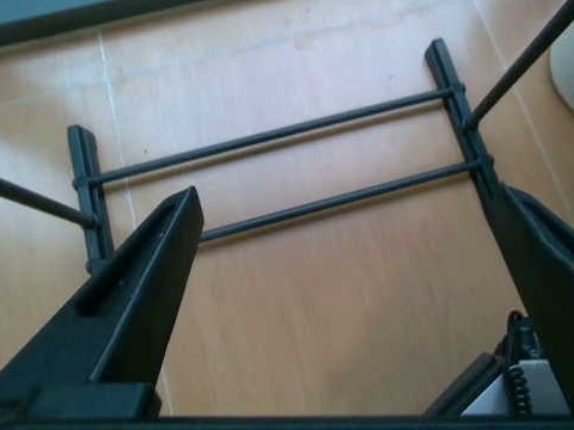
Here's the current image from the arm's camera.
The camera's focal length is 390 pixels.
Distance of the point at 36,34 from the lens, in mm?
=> About 818 millimetres
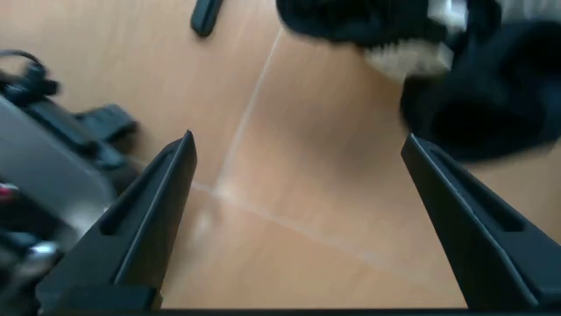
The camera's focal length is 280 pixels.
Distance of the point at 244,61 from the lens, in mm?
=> About 573 millimetres
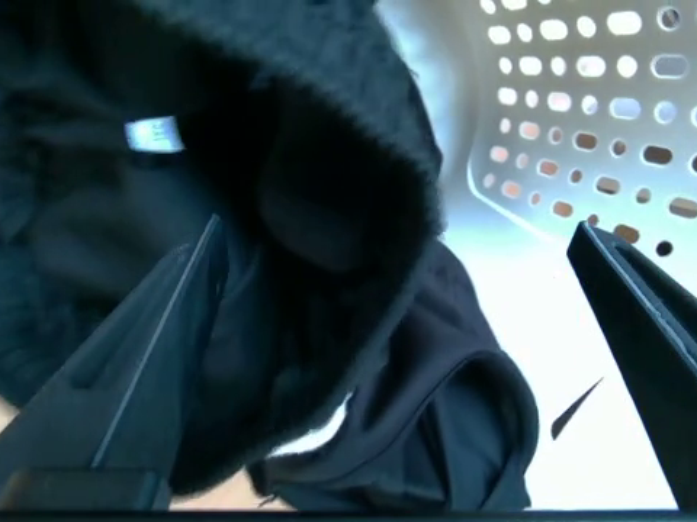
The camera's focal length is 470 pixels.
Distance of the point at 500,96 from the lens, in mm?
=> About 485 millimetres
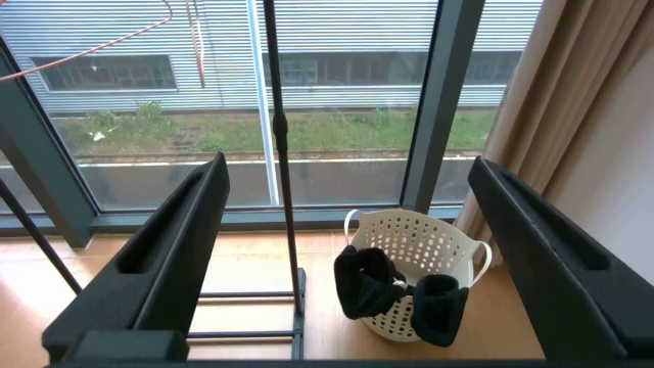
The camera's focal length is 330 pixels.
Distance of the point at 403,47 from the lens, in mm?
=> About 1128 millimetres
